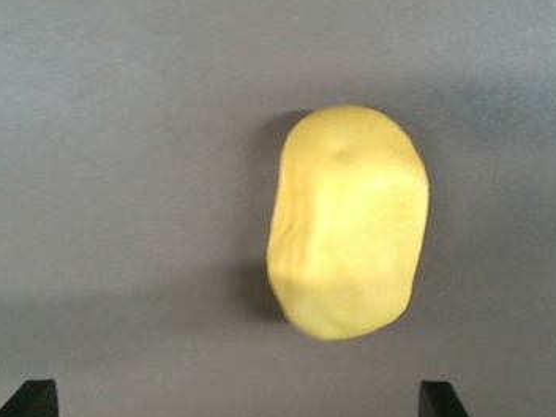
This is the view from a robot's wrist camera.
- Looking at this photo, what's the depth of the spot at (438, 389)? [millimeters] Roughly is fine.
- approx. 142 mm
- Report the depth value at the spot at (330, 212). [millimeters] Roughly is fine.
- approx. 216 mm
- Tell me the distance from the viewpoint to the spot at (373, 2). [millimeters] Roughly is fine.
- approx. 258 mm
- If I drew a straight line from the spot at (330, 212) to the spot at (425, 40), how long would it be? [millimeters] Roughly is fine.
- approx. 98 mm
